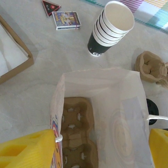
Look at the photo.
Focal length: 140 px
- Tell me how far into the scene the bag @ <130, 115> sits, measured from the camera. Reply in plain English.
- Maybe 22.9 centimetres.
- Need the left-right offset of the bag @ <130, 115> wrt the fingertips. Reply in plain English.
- Approximately 5.0 centimetres to the right.
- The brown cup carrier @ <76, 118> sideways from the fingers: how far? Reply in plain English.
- Just about 7.2 centimetres to the left.
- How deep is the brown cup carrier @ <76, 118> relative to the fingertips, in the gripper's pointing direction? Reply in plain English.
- The brown cup carrier @ <76, 118> is 25.6 centimetres ahead.
